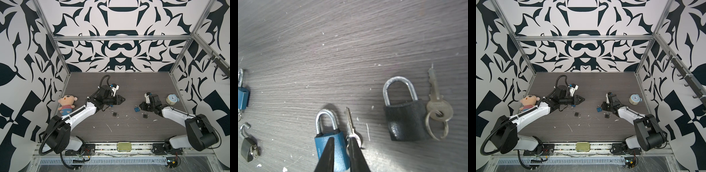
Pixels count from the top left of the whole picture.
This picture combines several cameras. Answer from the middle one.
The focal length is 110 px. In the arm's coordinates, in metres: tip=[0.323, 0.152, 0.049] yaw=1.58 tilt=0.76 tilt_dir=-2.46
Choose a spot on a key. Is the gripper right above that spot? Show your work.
Key: pixel (350, 124)
Going straight down, the gripper lands at: (357, 129)
Gap right in the picture ≈ -0.008 m
Gap up in the picture ≈ 0.005 m
Picture right, in the arm's axes = (cos(yaw), sin(yaw)) = (cos(1.58), sin(1.58)) = (-0.009, 1.000)
Picture up, in the arm's axes = (-sin(yaw), cos(yaw)) = (-1.000, -0.009)
Move = gap right × picture right + gap up × picture up = -0.008 × (-0.009, 1.000) + 0.005 × (-1.000, -0.009) = (-0.005, -0.008) m
Target = tip + move = (0.323, 0.152) + (-0.005, -0.008) = (0.318, 0.144) m
Distance to move = √((-0.005)² + (-0.008)²) = 0.009 m
Lined up (within 0.02 m)? 0.009 < 0.02, so yes
